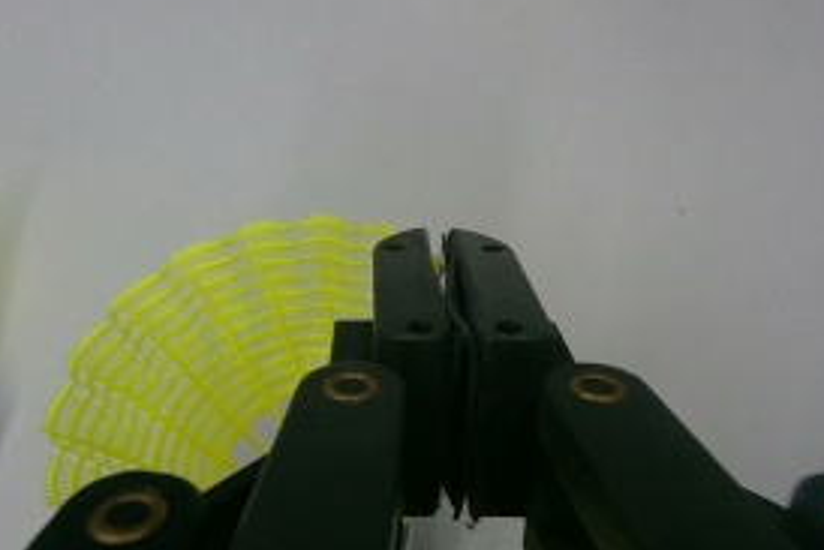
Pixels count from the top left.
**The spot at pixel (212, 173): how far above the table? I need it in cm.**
0.0 cm.

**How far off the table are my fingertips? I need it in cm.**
5.1 cm.

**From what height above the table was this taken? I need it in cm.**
15.9 cm.

